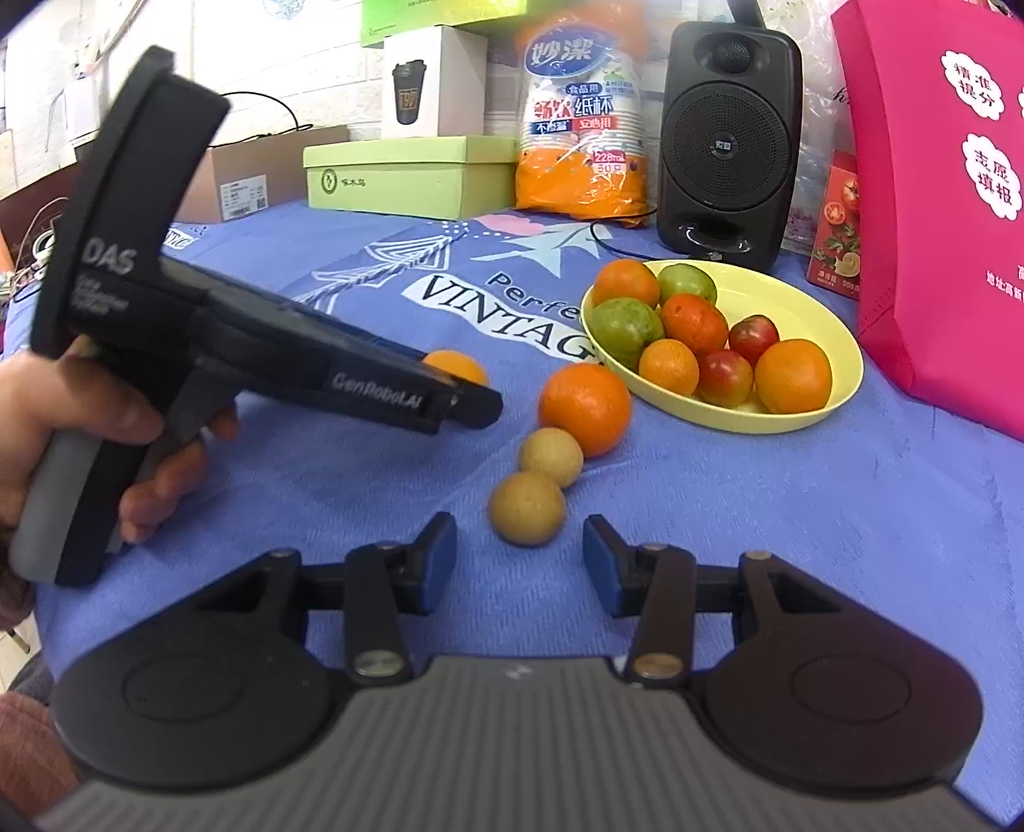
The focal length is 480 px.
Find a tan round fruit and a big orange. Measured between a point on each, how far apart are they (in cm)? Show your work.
Tan round fruit: at (528, 504), depth ≈ 15.5 cm
Big orange: at (584, 400), depth ≈ 18.6 cm
Gap in the image plane ≈ 4.2 cm
Depth gap = 18.6 − 15.5 = 3.1 cm
Total distance = √(gap in the image plane² + depth gap²) = √(4.2² + 3.1²) = 5.2 cm
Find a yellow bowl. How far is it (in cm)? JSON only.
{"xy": [744, 293], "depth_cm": 32.7}
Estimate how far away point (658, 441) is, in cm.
21.1
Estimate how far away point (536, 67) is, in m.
0.42
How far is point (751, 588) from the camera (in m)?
0.07
